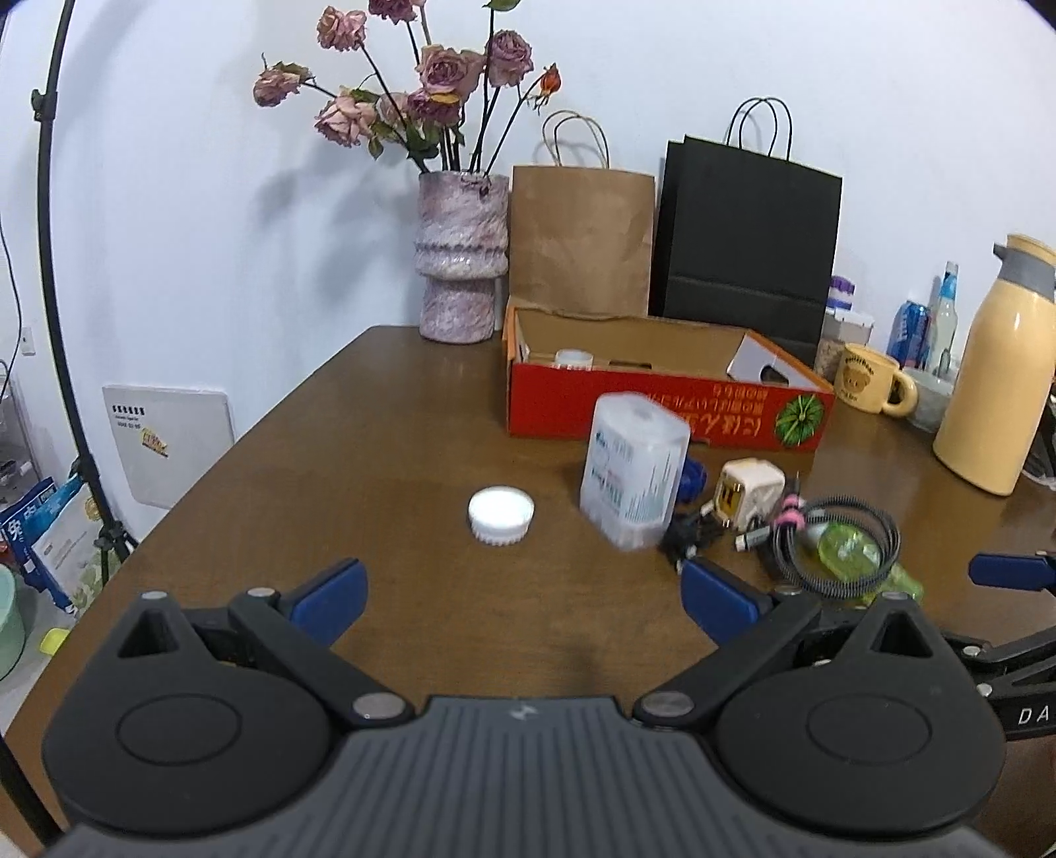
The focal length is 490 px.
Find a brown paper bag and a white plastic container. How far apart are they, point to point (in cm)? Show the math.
Brown paper bag: pixel (581, 224), depth ≈ 64.1 cm
White plastic container: pixel (635, 457), depth ≈ 27.9 cm
Offset in the image plane ≈ 31.2 cm
Depth offset = 64.1 - 27.9 = 36.2 cm
Total distance = √(offset in the image plane² + depth offset²) = √(31.2² + 36.2²) = 47.8 cm
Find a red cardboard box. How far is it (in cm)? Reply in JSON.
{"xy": [750, 418], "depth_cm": 43.2}
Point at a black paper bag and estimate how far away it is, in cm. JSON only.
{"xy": [746, 224], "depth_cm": 57.8}
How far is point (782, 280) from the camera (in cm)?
60.3
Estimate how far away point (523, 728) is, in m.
0.055
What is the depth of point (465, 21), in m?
0.546
